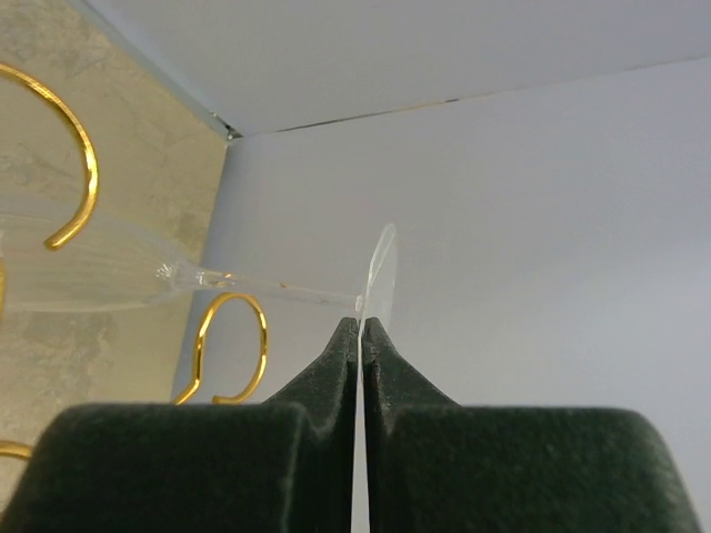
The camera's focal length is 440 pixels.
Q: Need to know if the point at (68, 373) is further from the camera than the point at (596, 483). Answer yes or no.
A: yes
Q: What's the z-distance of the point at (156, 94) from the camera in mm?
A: approximately 515 mm
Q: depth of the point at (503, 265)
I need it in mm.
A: approximately 469 mm
